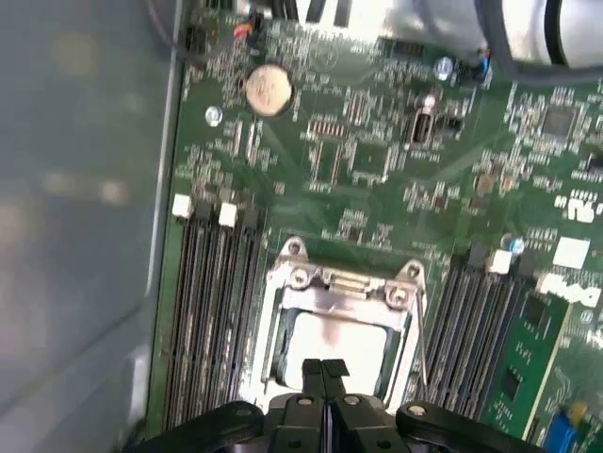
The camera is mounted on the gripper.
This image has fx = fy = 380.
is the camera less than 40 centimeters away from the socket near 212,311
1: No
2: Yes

2

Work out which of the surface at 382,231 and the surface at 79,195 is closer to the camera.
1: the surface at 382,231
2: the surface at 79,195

2

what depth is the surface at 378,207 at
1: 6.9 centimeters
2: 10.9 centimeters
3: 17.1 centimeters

3

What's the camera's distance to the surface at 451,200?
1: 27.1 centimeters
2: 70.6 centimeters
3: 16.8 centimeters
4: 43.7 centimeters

3

